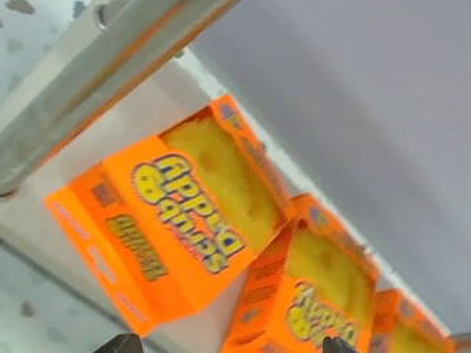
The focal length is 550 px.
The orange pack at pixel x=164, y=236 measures 10.2 centimeters across.
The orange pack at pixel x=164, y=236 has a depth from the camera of 32.2 centimeters.
